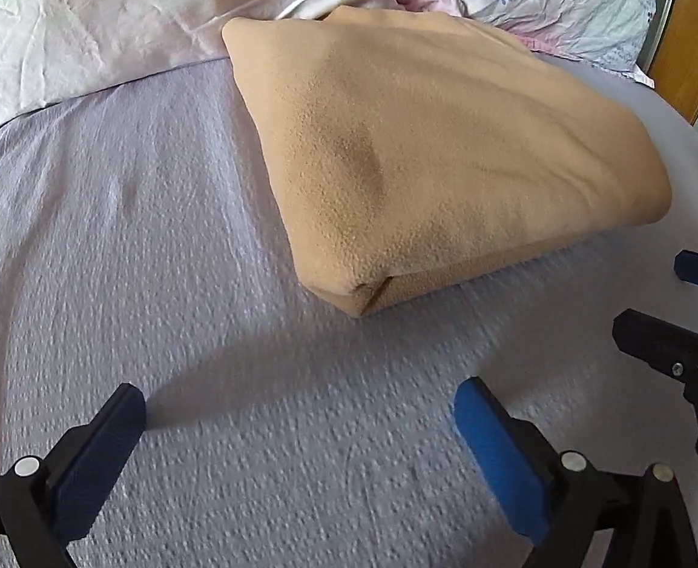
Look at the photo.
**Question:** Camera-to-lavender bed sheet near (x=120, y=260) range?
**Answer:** 13.8 cm

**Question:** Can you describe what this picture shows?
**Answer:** A folded tan fleece cloth lies on a greyish-lavender sheet, with pale patterned fabric behind it and black and blue gripper fingers at the edges of the view.

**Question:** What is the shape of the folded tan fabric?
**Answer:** It is roughly four-sided, with soft, rounded corners.

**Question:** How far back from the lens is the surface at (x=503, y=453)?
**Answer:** 8.2 cm

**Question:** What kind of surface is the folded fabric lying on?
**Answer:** A bed-like surface with a greyish-lavender sheet

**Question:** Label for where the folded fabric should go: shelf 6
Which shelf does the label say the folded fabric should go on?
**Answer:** The label says it should go on shelf 6.

